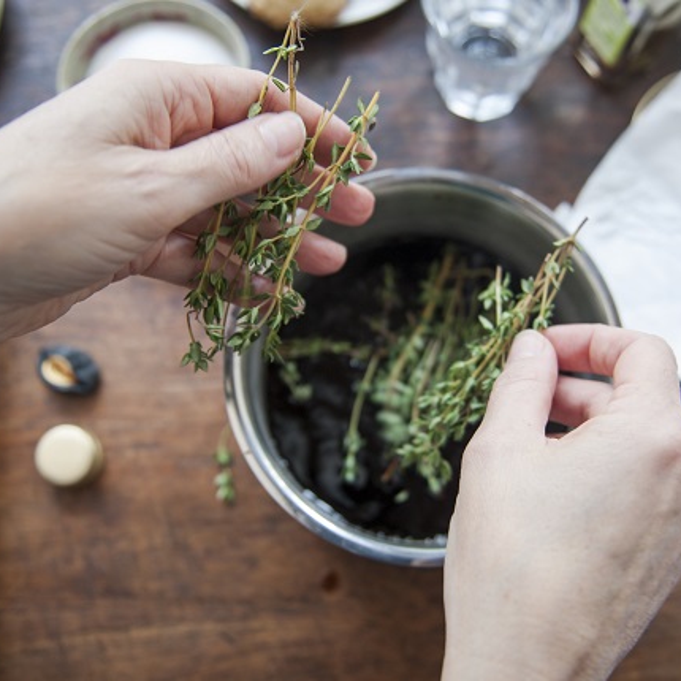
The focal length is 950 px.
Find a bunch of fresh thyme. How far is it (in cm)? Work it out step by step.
Location: (268, 219)
Opposite edges: (205, 368), (347, 79)
Size in pixels = sqrt((347 - 205)^2 + (368 - 79)^2) = 322 px
Real size ≈ 11.5 cm
Depth = focal length * real size / size in pixels = 950 * 11.5 / 322 = 33.9 cm
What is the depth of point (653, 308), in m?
0.477
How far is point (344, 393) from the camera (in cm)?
43.9
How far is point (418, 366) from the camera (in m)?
0.440
